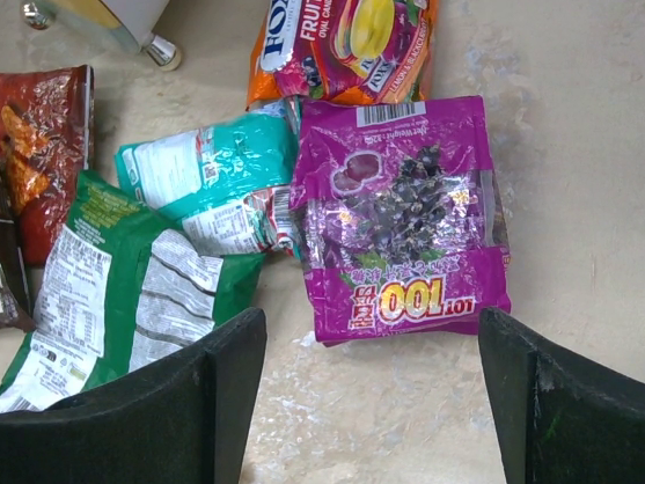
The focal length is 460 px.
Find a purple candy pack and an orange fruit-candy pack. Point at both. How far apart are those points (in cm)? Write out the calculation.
Purple candy pack: at (396, 200), depth ≈ 30.3 cm
Orange fruit-candy pack: at (350, 44), depth ≈ 34.3 cm
Offset in the image plane ≈ 12.9 cm
Depth offset = 34.3 - 30.3 = 4.0 cm
Straight-line distance = √(offset in the image plane² + depth offset²) = √(12.9² + 4.0²) = 13.5 cm
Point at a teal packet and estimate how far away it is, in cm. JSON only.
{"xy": [219, 180], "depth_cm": 34.2}
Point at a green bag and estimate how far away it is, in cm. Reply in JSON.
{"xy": [129, 295], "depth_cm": 33.5}
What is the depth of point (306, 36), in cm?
33.8
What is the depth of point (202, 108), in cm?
39.2
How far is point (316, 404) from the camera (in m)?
0.350
